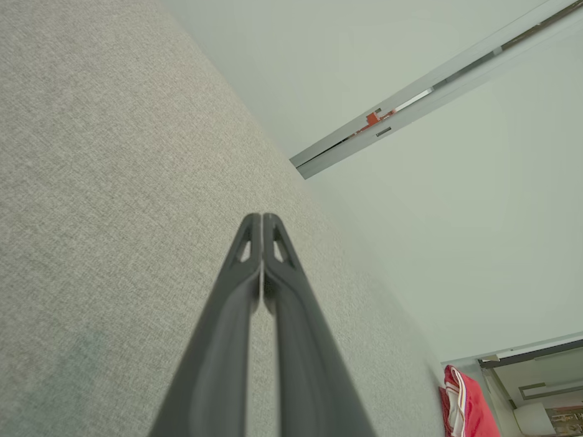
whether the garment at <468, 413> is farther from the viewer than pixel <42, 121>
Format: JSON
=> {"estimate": true}
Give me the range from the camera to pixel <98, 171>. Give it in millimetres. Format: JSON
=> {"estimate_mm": 171}
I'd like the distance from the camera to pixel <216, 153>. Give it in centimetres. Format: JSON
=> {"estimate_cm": 28.6}
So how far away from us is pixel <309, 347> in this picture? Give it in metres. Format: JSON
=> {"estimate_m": 0.063}
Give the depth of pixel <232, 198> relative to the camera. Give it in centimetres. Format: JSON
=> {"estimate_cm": 27.5}
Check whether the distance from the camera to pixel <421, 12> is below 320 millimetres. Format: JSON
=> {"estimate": false}
